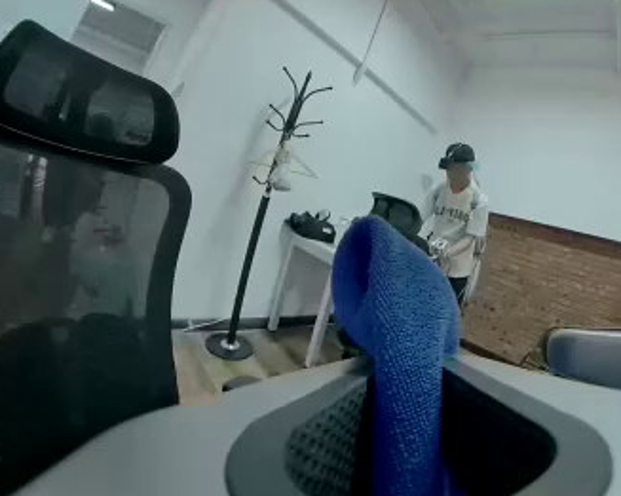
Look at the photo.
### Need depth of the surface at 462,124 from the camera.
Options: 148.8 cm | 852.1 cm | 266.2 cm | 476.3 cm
266.2 cm

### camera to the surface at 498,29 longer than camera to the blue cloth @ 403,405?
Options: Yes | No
Yes

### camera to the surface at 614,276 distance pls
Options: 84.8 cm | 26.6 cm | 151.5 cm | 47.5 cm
151.5 cm

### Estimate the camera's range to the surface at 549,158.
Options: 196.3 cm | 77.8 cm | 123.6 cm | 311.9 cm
196.3 cm

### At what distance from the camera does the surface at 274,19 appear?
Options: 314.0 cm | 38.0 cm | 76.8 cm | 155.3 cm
155.3 cm

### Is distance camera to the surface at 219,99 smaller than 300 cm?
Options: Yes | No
Yes

